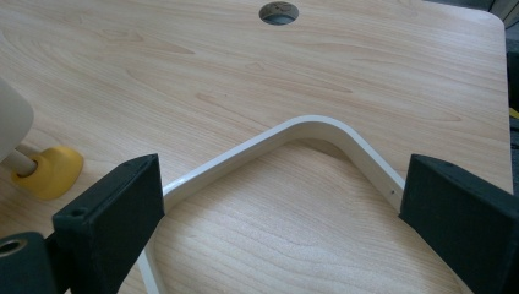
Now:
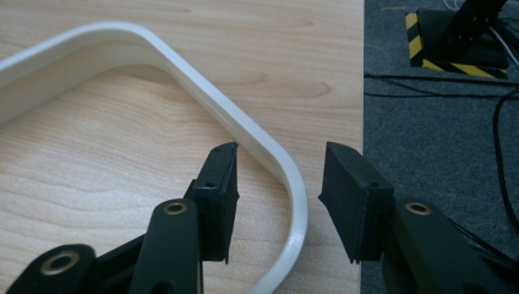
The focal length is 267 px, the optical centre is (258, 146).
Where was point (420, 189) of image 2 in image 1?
hidden
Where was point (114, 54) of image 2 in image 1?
[306, 132]
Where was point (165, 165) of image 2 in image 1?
[351, 233]
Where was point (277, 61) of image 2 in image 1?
[431, 153]
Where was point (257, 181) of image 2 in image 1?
[426, 261]
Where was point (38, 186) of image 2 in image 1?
[258, 233]
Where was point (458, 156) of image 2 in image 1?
out of view
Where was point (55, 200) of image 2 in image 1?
[273, 246]
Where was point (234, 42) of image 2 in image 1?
[393, 128]
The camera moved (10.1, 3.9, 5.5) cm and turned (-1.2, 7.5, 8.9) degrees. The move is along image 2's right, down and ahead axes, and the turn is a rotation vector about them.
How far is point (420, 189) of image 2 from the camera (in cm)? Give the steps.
Same point in image 1: hidden, so can't triangulate
Estimated depth ~ 78.9 cm
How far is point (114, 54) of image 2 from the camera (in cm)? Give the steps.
Same point in image 1: (306, 132)
Lens distortion: small
Without the rotation = (306, 132) rotated by (1.2, -7.5, -8.9) degrees = (268, 122)
Disparity in x = 268 - 114 = 154 px
Pixels from centre = 268 - 258 = 10 px
Depth = (focal length * move right - pixels from centre * move ahead) / disparity = (267 * 10.1 - 10 * 5.5) / 154 = (2696.7 - 55) / 154 = 2641.7 / 154 = 17.2 cm
